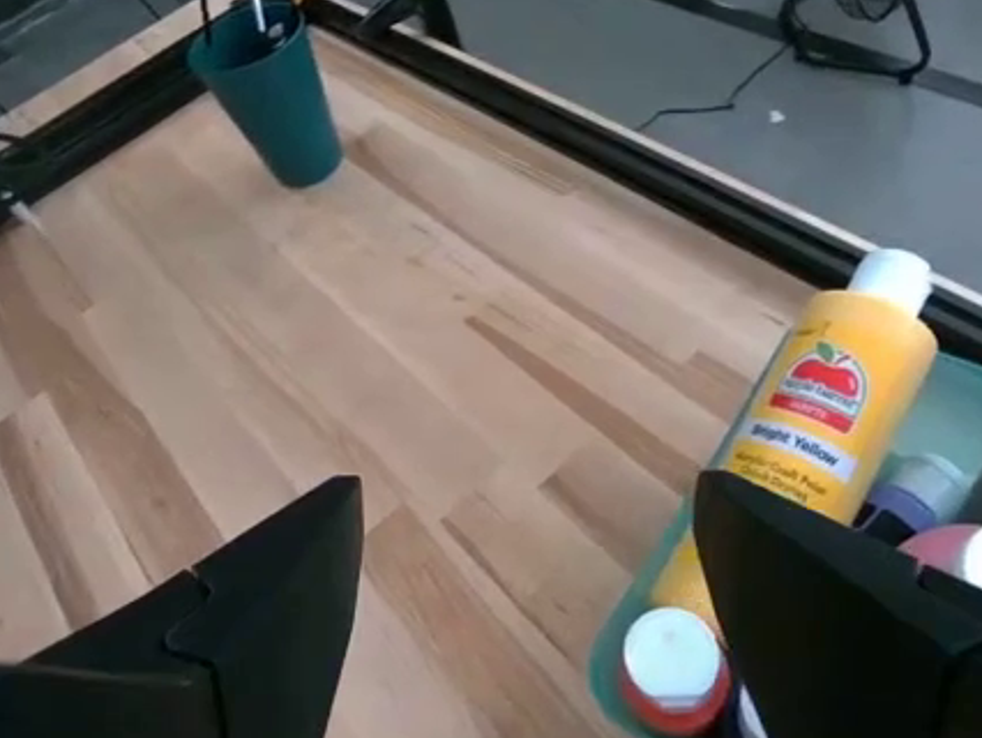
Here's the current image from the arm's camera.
From the camera's view, to catch the dark teal cup before it topples sideways into the yellow bottle near <842, 379>, put the support on its right or left side? -> Right
A tight bounding box around the dark teal cup must grow to also include the yellow bottle near <842, 379>. Which side edge has to be pushed outward, the left or right one? -> Right
Suppose the yellow bottle near <842, 379> and the dark teal cup traded spots. Would the yellow bottle near <842, 379> then be nearer the camera than the dark teal cup? -> No
With depth measured from the camera, does `depth(the yellow bottle near <842, 379>) > depth(the dark teal cup)` hold? -> No
